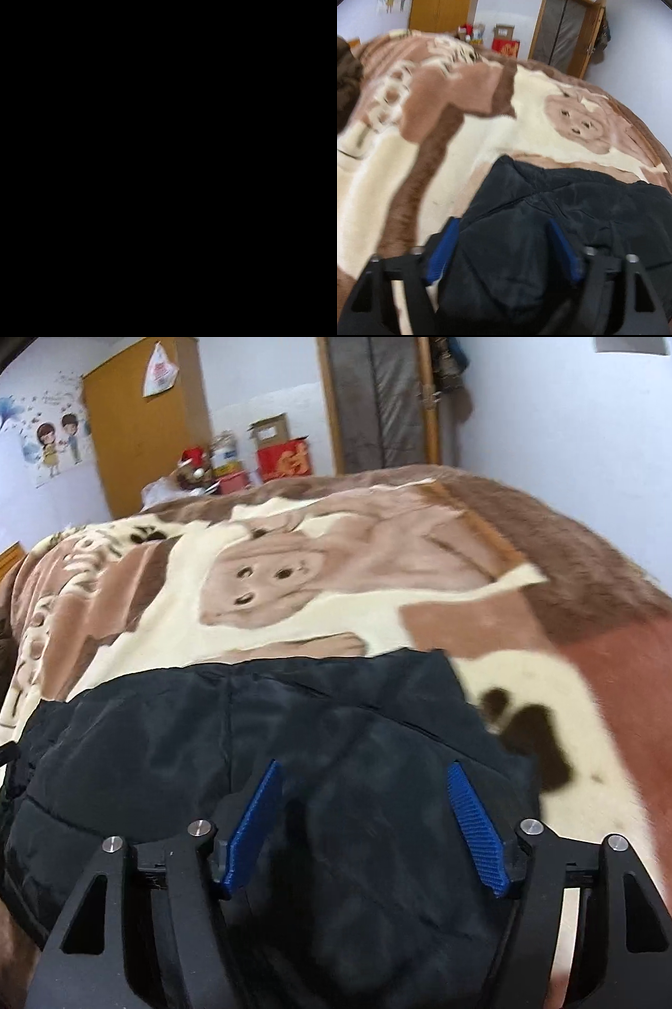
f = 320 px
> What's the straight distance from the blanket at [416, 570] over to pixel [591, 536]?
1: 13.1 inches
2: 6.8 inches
1
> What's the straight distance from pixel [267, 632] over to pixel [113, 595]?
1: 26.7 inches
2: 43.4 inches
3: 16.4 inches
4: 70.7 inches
3
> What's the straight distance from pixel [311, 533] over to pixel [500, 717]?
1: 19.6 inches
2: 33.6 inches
1
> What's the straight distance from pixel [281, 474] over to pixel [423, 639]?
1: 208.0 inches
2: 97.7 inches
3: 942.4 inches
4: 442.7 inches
2
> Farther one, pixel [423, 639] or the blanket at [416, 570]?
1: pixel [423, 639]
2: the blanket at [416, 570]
2
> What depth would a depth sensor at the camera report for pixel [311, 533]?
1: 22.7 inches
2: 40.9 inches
1
